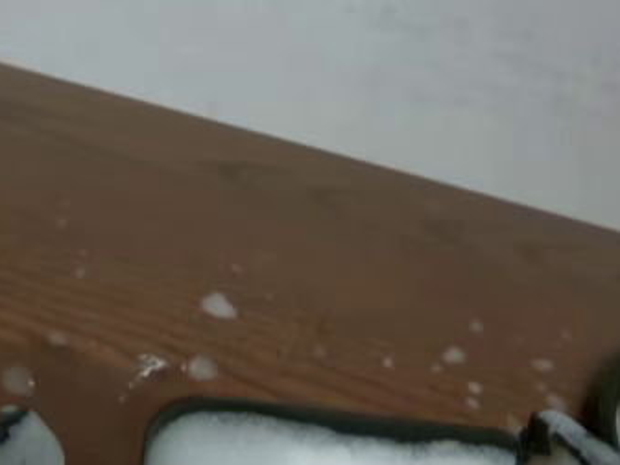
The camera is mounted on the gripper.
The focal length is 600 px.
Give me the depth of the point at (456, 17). 56.0 cm from the camera.
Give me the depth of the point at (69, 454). 25.9 cm from the camera.
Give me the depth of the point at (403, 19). 56.1 cm from the camera.
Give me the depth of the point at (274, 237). 45.6 cm from the camera.
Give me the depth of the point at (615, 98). 59.6 cm from the camera.
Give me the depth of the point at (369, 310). 41.4 cm from the camera.
